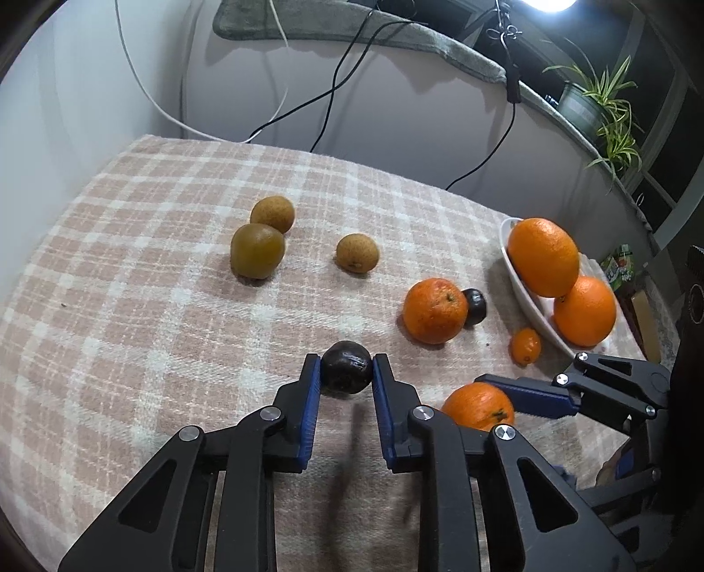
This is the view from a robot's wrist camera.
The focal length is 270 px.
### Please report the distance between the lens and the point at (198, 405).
10.1 centimetres

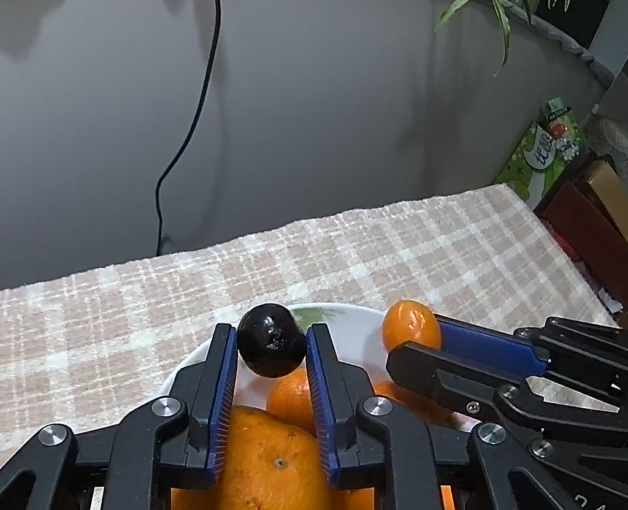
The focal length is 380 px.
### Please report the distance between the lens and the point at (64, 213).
30.9 centimetres

